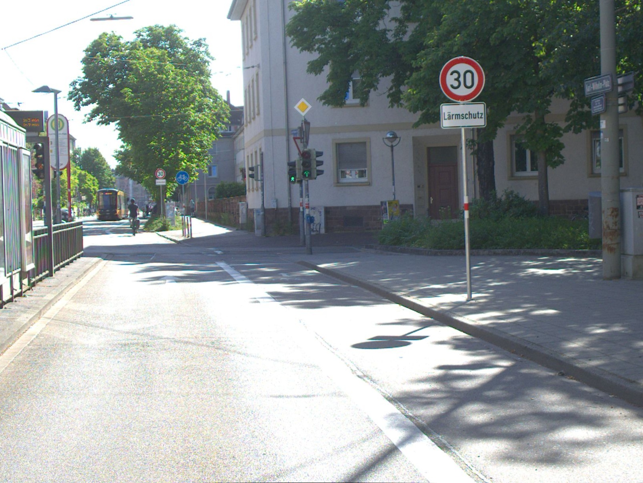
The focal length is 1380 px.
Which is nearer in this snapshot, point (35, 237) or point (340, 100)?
point (35, 237)

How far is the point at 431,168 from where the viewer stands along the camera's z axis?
171 feet

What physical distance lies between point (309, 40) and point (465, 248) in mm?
17932

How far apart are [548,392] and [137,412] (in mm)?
3129

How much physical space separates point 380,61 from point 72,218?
1613cm

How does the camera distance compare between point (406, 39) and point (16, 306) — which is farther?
point (406, 39)

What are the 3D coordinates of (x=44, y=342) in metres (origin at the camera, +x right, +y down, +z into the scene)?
(-2.95, 1.07, 14.63)

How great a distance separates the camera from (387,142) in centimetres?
5245

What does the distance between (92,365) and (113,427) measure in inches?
136

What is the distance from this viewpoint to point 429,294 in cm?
1938

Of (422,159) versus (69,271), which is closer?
(69,271)

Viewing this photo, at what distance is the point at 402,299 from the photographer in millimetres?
20408

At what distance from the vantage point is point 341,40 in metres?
46.4

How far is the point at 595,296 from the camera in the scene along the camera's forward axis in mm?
17679

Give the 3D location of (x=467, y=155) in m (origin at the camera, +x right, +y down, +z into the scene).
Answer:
(5.50, -3.24, 52.13)

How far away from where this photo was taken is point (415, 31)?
46115mm

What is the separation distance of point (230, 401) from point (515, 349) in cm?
436

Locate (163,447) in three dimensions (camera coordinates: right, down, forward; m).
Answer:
(-0.96, 1.25, 8.39)

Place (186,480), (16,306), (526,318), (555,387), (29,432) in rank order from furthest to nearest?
(16,306) > (526,318) > (555,387) > (29,432) > (186,480)

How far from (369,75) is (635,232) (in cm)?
3299

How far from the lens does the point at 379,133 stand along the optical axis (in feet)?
172

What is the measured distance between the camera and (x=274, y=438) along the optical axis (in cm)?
868

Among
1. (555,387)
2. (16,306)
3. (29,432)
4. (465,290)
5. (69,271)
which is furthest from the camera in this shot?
(69,271)
